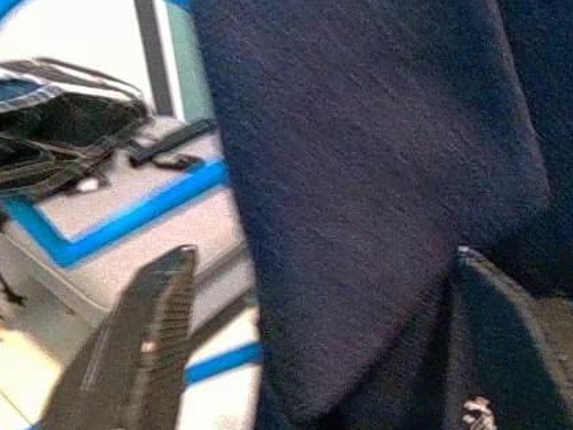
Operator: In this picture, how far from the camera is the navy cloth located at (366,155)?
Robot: 9.9 centimeters
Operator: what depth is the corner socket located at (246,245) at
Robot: Not in frame
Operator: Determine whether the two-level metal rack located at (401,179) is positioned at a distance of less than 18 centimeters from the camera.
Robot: Not in view
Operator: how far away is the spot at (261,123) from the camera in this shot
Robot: 9.2 centimeters
